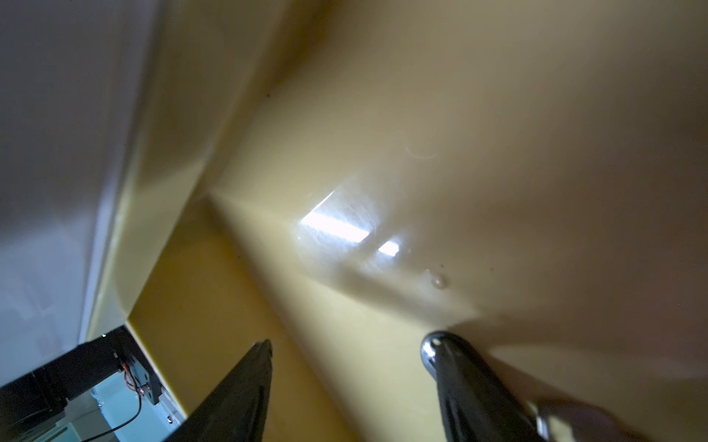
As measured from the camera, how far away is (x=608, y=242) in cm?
6.4

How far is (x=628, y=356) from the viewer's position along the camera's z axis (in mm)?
68

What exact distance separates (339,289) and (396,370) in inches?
1.67

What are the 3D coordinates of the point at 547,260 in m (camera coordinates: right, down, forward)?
(0.057, 0.012, 0.072)

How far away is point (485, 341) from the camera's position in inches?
3.46

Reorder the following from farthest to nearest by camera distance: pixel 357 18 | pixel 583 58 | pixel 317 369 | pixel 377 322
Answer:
pixel 317 369
pixel 377 322
pixel 357 18
pixel 583 58

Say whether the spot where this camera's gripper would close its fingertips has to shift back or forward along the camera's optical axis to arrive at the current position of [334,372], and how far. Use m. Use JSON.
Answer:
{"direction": "forward", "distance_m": 0.041}

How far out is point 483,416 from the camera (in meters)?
0.062

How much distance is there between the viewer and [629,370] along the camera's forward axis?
0.227ft

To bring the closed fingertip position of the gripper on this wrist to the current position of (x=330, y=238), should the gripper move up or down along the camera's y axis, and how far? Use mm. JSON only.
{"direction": "up", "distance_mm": 42}

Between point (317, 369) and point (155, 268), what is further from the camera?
point (317, 369)

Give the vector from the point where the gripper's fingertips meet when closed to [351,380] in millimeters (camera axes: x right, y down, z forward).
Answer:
(1, 30, 35)

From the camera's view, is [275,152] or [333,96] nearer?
[333,96]

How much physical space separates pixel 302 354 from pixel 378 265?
7.7 centimetres

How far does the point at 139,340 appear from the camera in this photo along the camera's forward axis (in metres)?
0.098

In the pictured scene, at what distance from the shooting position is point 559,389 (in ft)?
0.261

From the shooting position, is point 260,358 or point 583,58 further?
point 260,358

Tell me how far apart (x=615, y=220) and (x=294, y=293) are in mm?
127

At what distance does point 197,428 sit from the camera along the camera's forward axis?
0.196 ft

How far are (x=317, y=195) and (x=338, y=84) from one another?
4.1 cm

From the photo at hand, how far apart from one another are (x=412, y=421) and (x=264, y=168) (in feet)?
0.431

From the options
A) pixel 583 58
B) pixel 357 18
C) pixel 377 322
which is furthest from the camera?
pixel 377 322

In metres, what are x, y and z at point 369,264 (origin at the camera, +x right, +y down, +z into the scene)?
(0.008, 0.019, 0.104)

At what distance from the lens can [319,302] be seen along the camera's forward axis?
12.6 cm

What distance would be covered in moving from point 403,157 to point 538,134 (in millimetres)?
37

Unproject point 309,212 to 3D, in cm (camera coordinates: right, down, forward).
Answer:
(-1.8, -0.1, 11.2)

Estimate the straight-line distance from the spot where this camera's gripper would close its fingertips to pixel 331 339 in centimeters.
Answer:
3.8
